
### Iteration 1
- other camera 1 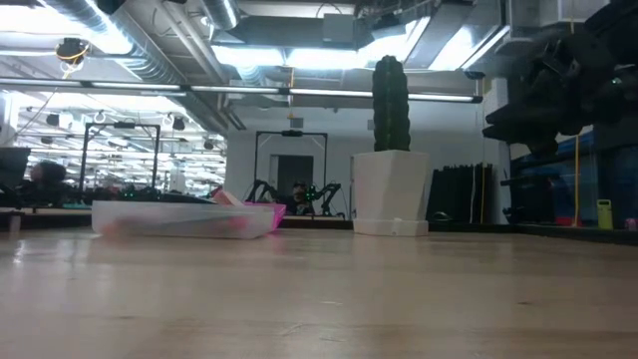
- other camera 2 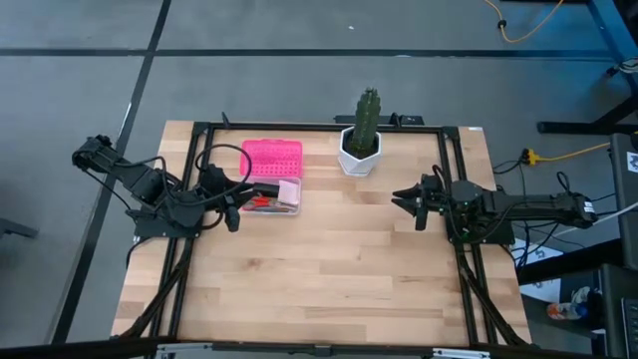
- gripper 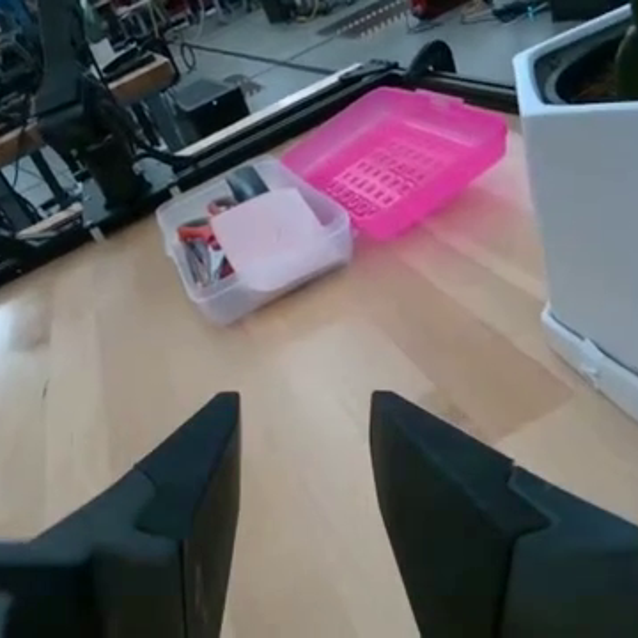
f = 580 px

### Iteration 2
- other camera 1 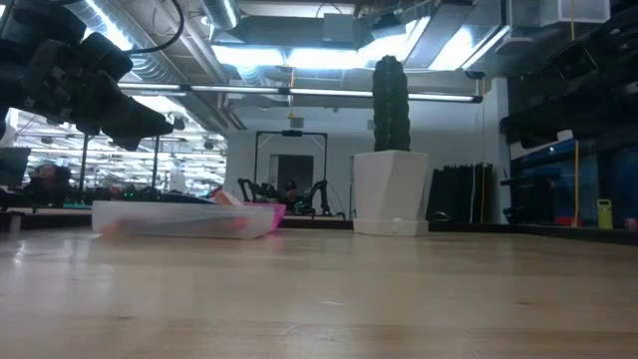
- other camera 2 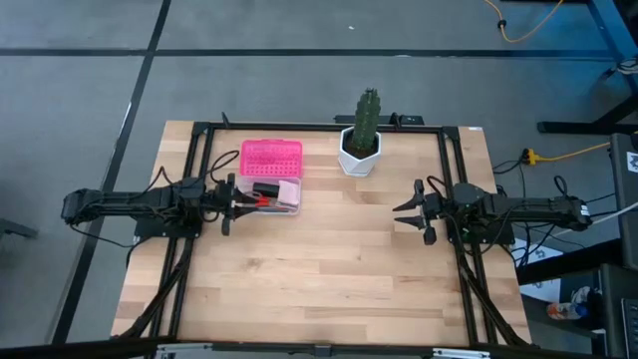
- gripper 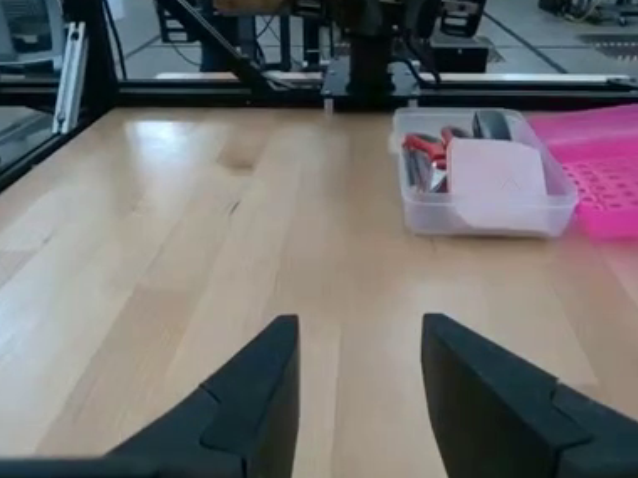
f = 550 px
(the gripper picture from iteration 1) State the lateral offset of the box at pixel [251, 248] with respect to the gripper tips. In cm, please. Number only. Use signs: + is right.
-2.1
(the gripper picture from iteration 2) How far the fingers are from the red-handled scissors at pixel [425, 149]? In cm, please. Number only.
43.5
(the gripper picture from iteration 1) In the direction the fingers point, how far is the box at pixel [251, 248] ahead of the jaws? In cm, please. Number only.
33.4
